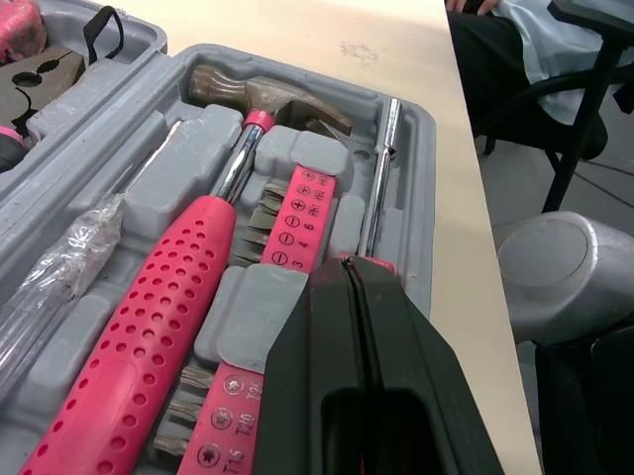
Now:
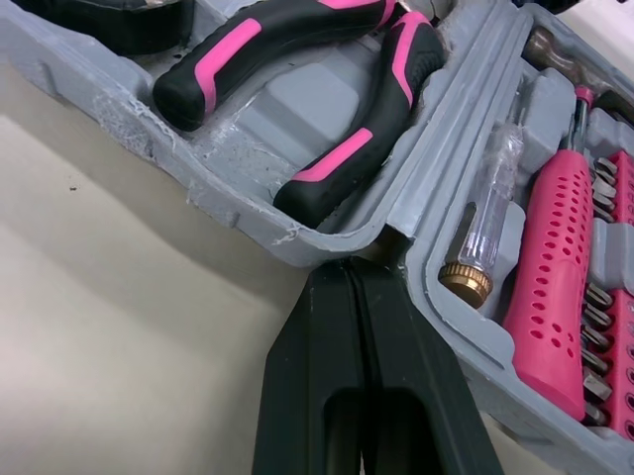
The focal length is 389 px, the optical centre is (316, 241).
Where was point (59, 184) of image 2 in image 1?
out of view
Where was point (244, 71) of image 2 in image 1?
out of view
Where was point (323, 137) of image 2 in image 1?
out of view
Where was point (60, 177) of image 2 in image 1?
out of view
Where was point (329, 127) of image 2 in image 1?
out of view
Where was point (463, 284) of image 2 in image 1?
out of view
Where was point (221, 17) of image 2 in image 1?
out of view
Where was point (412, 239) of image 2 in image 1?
out of view
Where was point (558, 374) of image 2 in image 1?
out of view
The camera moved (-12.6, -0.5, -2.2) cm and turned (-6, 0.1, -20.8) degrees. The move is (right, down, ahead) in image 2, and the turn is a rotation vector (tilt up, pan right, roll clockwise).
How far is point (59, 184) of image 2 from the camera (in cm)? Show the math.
Same point in image 1: out of view, so can't triangulate
Depth by eye ≈ 8.6 cm
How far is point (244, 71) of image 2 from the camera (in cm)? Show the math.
Same point in image 1: out of view, so can't triangulate
Depth by eye ≈ 9.7 cm
